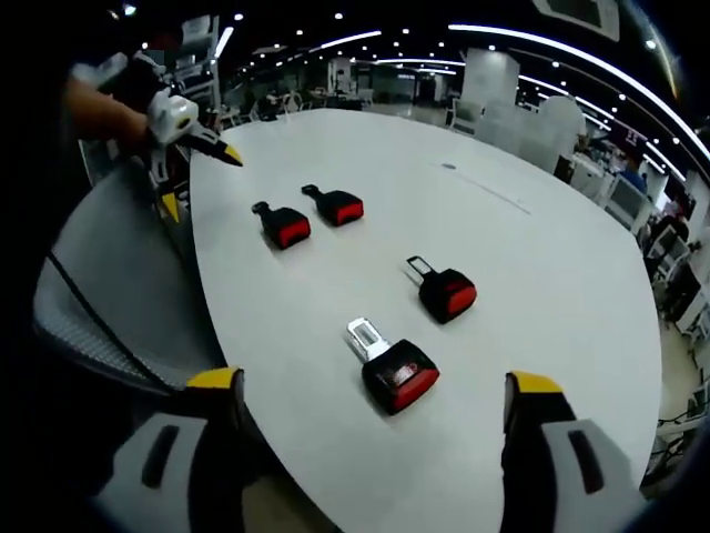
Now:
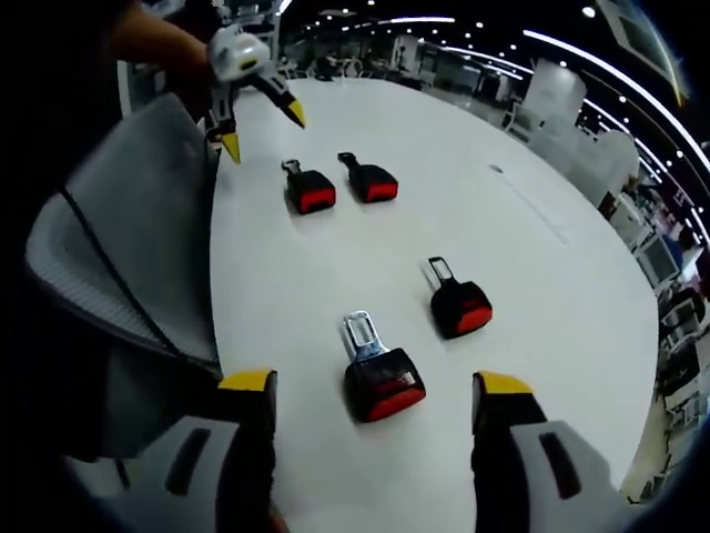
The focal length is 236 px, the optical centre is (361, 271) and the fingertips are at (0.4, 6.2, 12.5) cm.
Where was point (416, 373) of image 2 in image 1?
[426, 357]
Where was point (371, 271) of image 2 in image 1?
[358, 282]
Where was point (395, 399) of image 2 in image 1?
[414, 385]
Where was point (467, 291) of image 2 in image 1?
[448, 278]
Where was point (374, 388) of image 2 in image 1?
[392, 380]
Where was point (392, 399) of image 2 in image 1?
[411, 386]
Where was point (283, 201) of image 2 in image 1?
[262, 241]
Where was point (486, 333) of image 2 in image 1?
[476, 310]
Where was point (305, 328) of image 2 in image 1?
[313, 344]
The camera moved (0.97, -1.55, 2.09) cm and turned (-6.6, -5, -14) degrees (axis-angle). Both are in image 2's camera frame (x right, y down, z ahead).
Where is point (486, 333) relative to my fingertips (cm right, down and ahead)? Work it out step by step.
Match in image 1: (476, 310)
Lens distortion: too large to triangulate
Depth ≈ 21.4 cm
Right of the camera ≈ 12.9 cm
Down from the camera ≈ 6.5 cm
From the fingertips = (right, down, depth) - fingertips = (12.9, 6.5, 21.4) - (0.4, 6.2, 12.5) = (12.5, 0.3, 8.9) cm
Between the fingers? no
